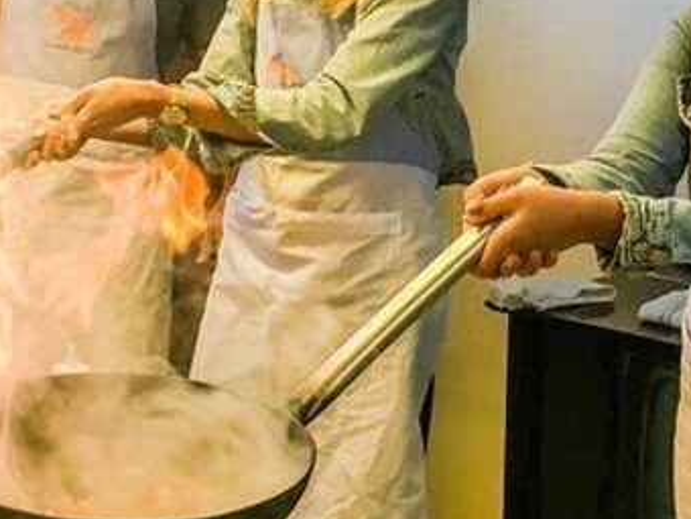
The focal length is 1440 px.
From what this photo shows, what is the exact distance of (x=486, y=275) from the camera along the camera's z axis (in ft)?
5.36

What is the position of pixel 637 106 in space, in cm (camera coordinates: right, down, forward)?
(42, -22, 210)

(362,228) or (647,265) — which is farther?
(362,228)

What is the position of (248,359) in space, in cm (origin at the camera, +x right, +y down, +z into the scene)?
(-19, 19, 280)

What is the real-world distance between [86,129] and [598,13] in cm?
175

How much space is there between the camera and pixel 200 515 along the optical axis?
3.97 ft

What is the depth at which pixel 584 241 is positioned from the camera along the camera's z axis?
1651 millimetres

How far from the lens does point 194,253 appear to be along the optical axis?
13.0ft

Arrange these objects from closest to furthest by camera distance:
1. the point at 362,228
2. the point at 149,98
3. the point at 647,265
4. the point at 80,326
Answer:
1. the point at 647,265
2. the point at 149,98
3. the point at 362,228
4. the point at 80,326

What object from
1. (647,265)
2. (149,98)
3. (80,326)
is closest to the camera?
(647,265)

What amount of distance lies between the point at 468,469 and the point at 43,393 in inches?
103

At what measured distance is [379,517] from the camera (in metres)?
2.66

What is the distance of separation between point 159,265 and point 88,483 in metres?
1.73

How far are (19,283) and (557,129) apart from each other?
142 cm

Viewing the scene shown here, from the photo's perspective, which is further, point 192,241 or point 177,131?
point 192,241

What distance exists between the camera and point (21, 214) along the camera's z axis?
10.6 feet

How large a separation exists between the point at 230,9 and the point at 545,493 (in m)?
1.23

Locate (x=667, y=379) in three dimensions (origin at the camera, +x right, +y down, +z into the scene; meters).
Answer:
(0.63, 0.23, 2.84)

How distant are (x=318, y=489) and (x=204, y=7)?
1.27m

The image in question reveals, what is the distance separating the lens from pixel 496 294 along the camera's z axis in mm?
3144

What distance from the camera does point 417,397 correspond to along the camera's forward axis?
8.92ft

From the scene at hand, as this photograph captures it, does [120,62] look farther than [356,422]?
Yes

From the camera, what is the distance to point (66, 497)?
1.51m
